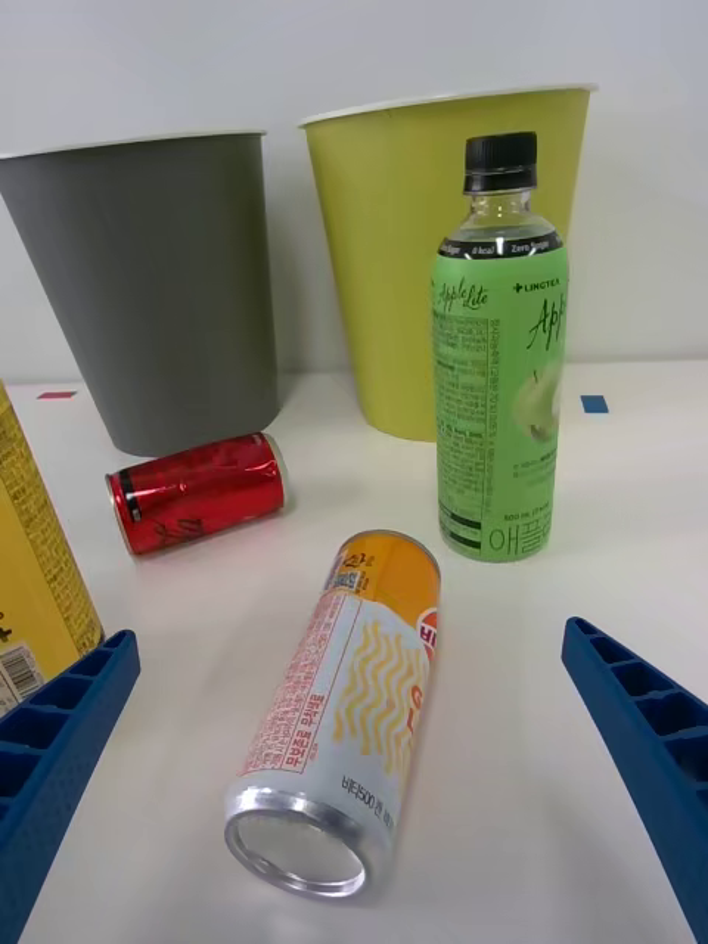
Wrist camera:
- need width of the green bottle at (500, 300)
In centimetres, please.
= 6.1
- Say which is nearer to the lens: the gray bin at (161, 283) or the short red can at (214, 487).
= short red can
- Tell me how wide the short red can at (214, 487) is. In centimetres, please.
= 5.4
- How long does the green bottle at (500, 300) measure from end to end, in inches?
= 8.1
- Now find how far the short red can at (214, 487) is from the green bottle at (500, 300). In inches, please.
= 7.7
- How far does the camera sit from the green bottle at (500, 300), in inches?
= 9.8
